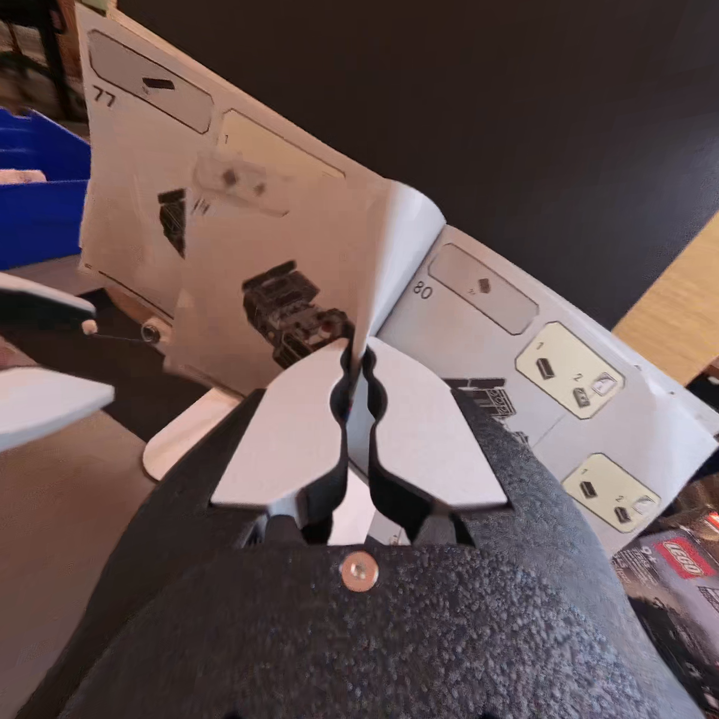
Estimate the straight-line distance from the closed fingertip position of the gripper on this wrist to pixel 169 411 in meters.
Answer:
0.272

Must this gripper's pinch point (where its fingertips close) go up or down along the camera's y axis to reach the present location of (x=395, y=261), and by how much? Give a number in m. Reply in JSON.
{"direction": "up", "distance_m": 0.033}

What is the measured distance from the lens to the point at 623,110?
0.119 metres

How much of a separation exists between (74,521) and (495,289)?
1.105ft

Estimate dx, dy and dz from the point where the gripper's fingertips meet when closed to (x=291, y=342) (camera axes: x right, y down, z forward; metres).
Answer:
(-0.034, -0.001, 0.010)

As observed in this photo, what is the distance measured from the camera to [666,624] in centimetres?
28.8

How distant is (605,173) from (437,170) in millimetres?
69

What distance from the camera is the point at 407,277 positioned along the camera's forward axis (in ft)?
0.465

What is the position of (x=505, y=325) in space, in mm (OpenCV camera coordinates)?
(71, -16, 147)

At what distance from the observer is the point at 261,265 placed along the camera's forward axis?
0.148 metres

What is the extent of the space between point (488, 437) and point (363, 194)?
0.109 m

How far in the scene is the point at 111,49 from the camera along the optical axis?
5.48 inches

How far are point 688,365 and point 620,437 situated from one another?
0.145 feet

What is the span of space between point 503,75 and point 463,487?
15.7 centimetres

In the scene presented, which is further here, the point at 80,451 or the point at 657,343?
the point at 80,451

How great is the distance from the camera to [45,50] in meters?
2.076

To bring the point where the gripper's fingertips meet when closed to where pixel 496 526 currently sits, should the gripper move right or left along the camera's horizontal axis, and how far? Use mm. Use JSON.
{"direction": "right", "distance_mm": 27}

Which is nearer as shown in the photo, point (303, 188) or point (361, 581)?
point (361, 581)

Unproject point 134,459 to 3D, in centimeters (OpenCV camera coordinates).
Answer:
(-20.5, 9.1, 27.5)

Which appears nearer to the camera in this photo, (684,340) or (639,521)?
(684,340)

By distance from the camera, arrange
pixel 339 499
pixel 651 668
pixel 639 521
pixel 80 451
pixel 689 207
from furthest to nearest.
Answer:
pixel 80 451
pixel 639 521
pixel 689 207
pixel 339 499
pixel 651 668

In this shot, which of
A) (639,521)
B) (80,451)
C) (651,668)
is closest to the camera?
(651,668)

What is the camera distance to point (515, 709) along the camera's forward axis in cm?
3.7

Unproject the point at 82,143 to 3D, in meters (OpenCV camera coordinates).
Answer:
(-0.405, -0.316, 0.442)

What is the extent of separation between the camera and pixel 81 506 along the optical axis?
0.240 m

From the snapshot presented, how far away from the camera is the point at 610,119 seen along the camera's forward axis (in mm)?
120

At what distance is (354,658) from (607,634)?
0.127ft
